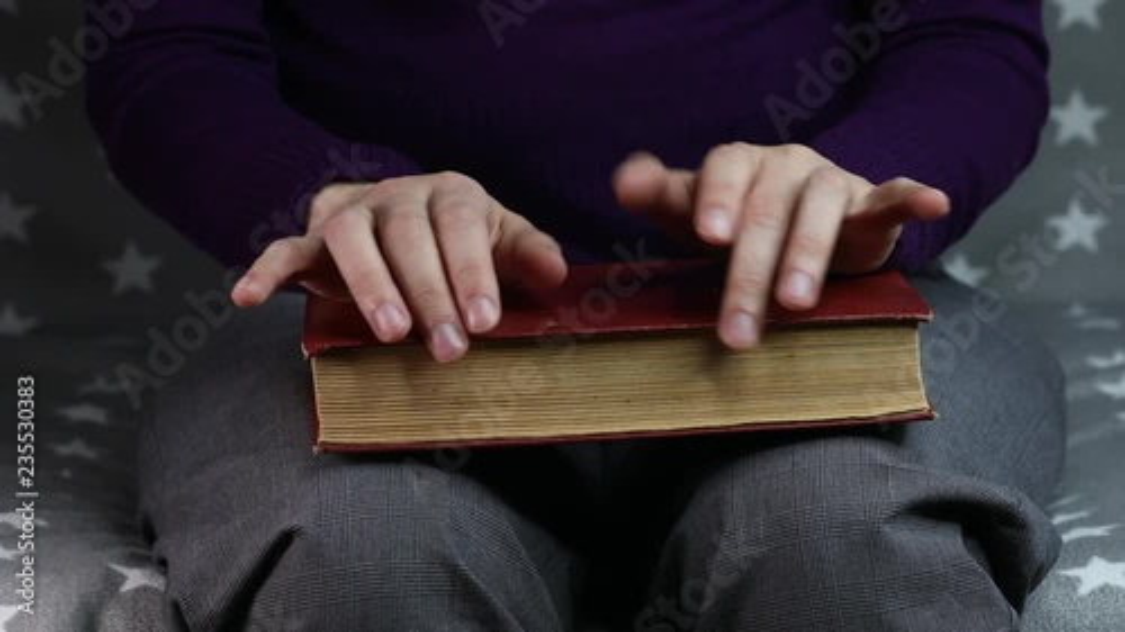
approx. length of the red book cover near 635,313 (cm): 23.8
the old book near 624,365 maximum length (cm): 22.7
